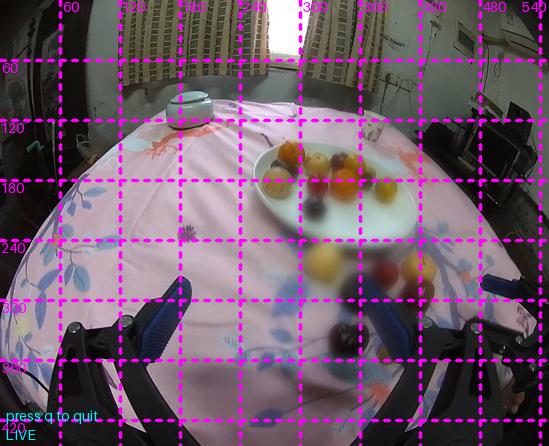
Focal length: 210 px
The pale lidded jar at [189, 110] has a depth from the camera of 0.463 metres.
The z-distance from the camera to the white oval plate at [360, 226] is 0.269 metres.
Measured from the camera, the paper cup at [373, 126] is 0.483 metres away.
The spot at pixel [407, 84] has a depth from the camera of 0.965 metres.
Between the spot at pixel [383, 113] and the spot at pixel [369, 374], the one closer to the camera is the spot at pixel [369, 374].
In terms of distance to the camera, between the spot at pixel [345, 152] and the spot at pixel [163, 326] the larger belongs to the spot at pixel [345, 152].
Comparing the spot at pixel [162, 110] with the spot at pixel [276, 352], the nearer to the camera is the spot at pixel [276, 352].
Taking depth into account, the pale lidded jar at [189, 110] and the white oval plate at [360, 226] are 0.485 metres apart.
